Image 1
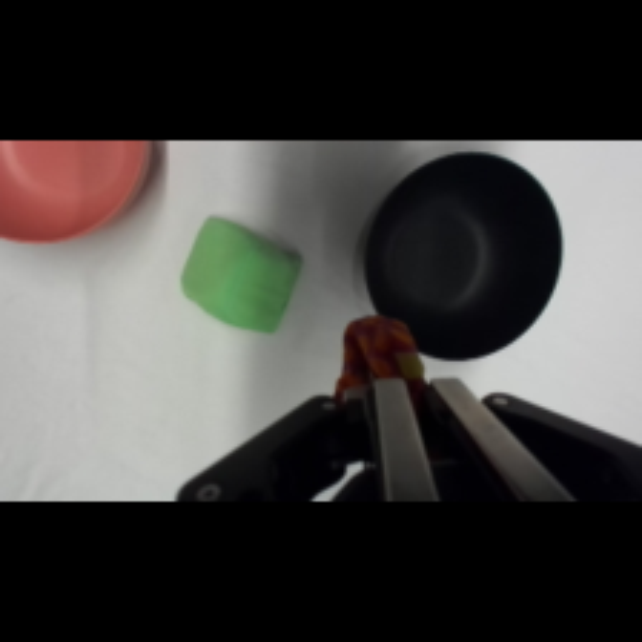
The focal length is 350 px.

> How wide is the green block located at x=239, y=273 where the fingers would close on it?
10.0 centimeters
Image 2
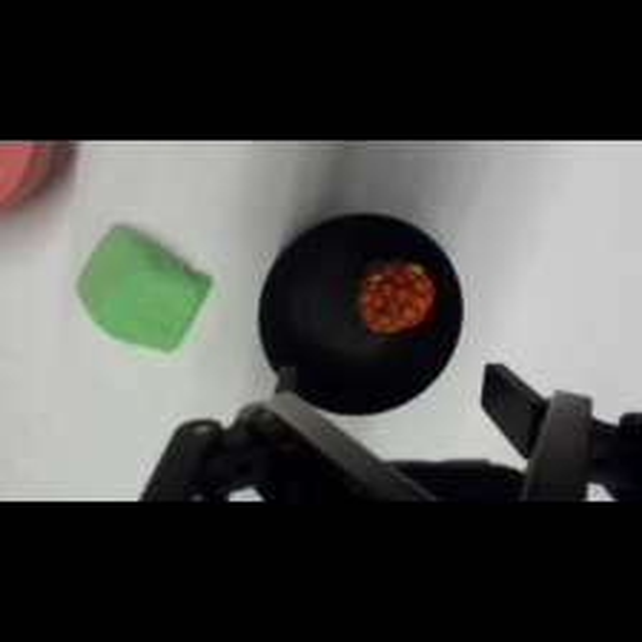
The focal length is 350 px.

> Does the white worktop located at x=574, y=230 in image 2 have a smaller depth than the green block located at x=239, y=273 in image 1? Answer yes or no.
no
